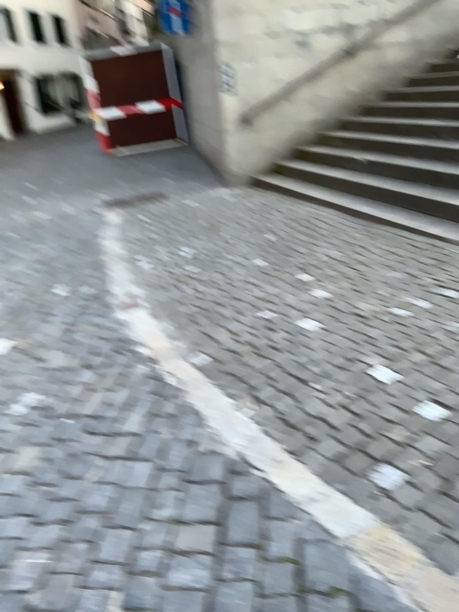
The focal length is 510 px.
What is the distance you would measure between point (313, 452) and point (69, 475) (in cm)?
98

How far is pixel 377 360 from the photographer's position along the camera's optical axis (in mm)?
2523

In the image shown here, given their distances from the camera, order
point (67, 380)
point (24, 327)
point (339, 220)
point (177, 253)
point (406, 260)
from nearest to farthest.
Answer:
point (67, 380) → point (24, 327) → point (406, 260) → point (177, 253) → point (339, 220)

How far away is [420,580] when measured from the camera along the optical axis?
1470mm

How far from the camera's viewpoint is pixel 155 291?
386 cm

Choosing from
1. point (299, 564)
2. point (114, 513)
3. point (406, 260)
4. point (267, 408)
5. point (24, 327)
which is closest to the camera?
point (299, 564)

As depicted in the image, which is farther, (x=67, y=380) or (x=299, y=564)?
(x=67, y=380)

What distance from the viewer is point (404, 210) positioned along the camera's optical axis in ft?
16.1

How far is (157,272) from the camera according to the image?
418 cm

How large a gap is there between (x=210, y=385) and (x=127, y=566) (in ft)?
3.51

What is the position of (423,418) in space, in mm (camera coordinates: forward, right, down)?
(2123, 807, 494)

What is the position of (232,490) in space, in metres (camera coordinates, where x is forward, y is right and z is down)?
(1.88, 0.01, 0.70)

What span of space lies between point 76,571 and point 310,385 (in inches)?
49.3

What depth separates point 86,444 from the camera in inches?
88.0

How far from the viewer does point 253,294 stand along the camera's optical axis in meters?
3.54

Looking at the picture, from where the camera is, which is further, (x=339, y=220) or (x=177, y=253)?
(x=339, y=220)

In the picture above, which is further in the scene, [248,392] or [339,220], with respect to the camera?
[339,220]

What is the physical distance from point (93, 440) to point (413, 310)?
1.95 meters

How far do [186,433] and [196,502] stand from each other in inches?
16.5

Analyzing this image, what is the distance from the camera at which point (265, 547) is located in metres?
1.63

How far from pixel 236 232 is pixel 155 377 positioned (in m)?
2.25

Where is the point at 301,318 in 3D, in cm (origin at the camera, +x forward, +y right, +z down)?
(307, 44, 11)

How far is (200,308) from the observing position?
137 inches
